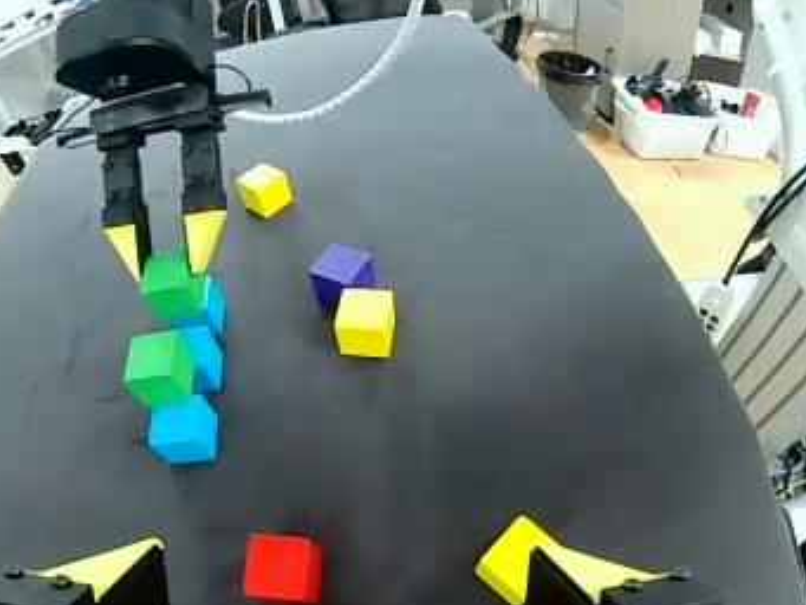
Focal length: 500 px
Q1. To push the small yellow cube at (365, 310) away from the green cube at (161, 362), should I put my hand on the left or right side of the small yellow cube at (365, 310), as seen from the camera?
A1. left

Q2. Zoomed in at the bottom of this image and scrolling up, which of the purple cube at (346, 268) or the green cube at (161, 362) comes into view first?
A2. the green cube

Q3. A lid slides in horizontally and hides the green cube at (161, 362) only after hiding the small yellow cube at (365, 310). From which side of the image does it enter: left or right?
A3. right

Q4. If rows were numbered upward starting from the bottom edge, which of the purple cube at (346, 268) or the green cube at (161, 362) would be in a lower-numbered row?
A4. the green cube

